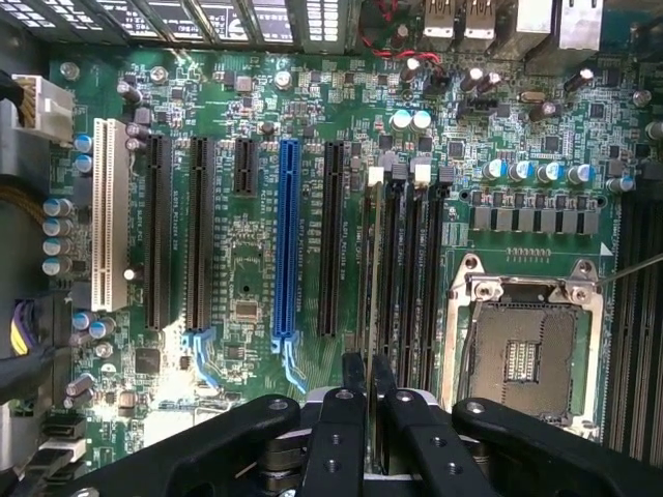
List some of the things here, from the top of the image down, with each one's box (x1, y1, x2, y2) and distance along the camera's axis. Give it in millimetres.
- red wire: [362, 0, 441, 64]; 163 mm
- green computer motherboard: [51, 50, 646, 467]; 192 mm
- white cable connector: [11, 75, 75, 143]; 168 mm
- white cable connector: [39, 438, 86, 463]; 191 mm

